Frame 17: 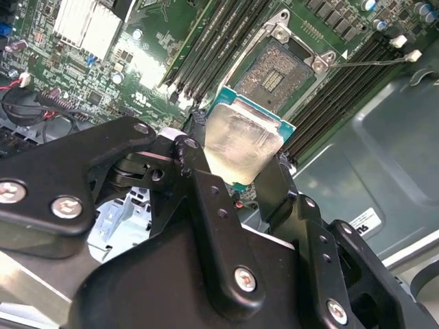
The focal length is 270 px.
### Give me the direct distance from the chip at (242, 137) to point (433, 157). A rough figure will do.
Approximately 147 millimeters

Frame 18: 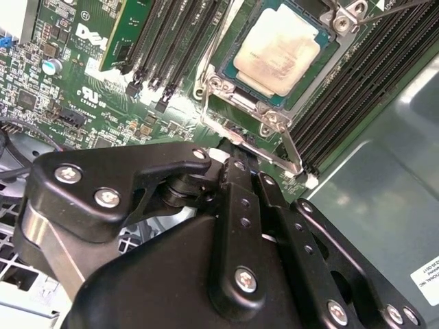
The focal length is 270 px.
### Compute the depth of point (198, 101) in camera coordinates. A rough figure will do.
Approximately 190 millimeters

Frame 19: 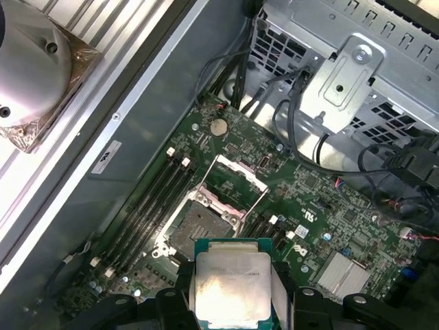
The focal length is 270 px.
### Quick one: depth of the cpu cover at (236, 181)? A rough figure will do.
Approximately 314 millimeters

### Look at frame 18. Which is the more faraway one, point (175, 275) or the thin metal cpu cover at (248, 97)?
The thin metal cpu cover at (248, 97)

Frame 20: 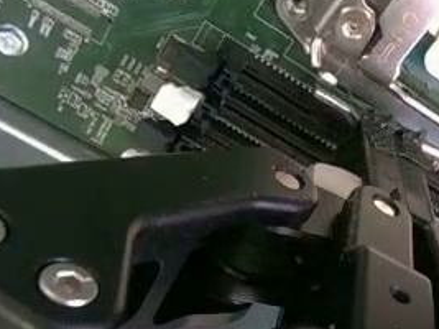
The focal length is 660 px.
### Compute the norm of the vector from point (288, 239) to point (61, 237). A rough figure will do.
Approximately 41 millimeters

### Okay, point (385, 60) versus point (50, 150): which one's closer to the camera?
Point (385, 60)

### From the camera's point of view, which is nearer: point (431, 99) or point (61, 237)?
Point (61, 237)

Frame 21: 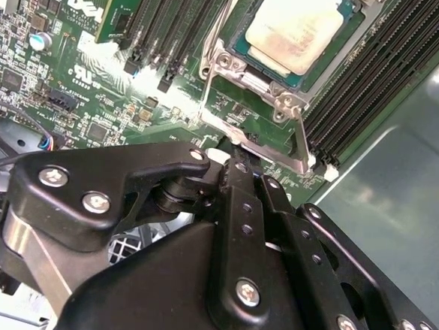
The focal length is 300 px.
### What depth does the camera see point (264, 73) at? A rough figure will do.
Approximately 178 millimeters

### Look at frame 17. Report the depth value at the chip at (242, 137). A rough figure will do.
Approximately 141 millimeters

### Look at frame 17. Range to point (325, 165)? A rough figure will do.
Approximately 277 millimeters

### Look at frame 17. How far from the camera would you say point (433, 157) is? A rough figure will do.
Approximately 188 millimeters

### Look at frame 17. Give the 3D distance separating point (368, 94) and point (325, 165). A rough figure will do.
Approximately 79 millimeters

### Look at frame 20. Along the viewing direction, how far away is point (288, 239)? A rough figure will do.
Approximately 107 millimeters

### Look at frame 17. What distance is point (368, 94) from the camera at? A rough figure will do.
Approximately 259 millimeters

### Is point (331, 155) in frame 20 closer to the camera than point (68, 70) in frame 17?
Yes

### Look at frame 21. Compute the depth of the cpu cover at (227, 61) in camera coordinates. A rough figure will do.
Approximately 171 millimeters

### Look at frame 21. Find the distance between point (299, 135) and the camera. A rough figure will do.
Approximately 194 millimeters

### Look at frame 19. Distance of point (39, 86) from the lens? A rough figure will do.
Approximately 305 millimeters

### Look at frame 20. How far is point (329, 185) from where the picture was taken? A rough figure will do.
Approximately 126 millimeters

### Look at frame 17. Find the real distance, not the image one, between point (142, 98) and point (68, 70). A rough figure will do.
Approximately 71 millimeters

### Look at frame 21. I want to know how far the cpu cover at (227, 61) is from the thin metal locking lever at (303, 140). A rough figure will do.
Approximately 67 millimeters

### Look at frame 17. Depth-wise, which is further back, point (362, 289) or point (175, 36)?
Point (175, 36)

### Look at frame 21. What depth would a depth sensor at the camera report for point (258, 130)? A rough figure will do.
Approximately 203 millimeters

